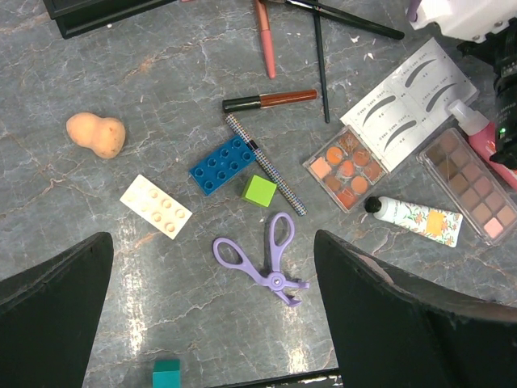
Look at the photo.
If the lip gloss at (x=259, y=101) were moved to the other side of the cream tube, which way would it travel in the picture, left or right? right
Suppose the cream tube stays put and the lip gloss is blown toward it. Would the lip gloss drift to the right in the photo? yes
